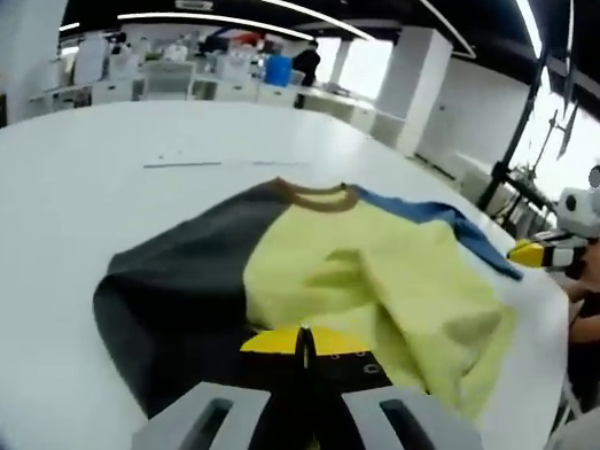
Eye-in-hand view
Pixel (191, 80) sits 1646 millimetres from the camera.
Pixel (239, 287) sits 155 millimetres from the camera.
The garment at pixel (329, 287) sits 188 millimetres from the camera.
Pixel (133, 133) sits 393 millimetres from the camera.
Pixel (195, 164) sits 334 millimetres from the camera.
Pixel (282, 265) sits 207 millimetres from the camera.
